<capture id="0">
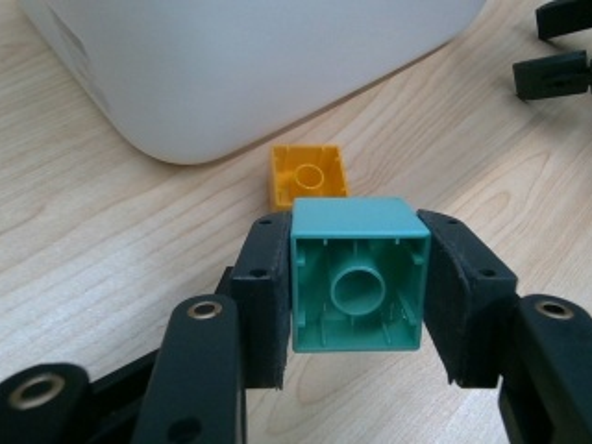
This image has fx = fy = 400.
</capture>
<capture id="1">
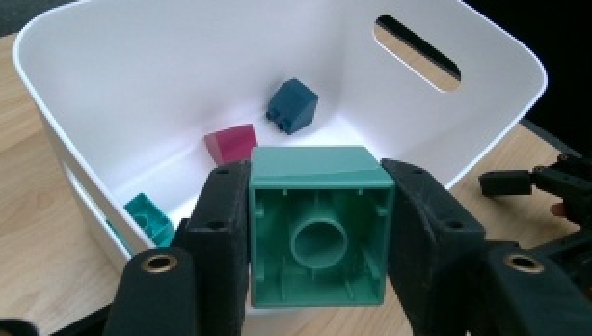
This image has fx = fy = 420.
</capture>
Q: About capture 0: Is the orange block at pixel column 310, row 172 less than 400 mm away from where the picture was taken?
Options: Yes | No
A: Yes
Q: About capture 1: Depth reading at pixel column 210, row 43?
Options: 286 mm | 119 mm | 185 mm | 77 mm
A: 286 mm
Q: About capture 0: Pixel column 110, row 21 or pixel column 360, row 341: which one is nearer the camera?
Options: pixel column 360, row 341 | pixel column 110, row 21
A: pixel column 360, row 341
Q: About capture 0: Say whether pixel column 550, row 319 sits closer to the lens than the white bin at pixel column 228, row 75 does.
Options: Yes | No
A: Yes
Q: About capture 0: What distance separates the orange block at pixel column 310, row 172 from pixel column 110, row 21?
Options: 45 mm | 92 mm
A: 92 mm
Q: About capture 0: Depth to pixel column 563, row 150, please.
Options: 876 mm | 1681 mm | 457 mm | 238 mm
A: 238 mm
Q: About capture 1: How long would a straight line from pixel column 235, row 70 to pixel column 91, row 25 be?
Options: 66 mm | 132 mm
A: 132 mm
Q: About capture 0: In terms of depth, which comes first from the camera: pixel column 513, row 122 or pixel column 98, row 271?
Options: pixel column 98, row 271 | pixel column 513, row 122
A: pixel column 98, row 271
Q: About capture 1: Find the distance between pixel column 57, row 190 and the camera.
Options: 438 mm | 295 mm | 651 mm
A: 295 mm
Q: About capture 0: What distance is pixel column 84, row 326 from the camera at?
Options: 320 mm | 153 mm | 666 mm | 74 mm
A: 153 mm
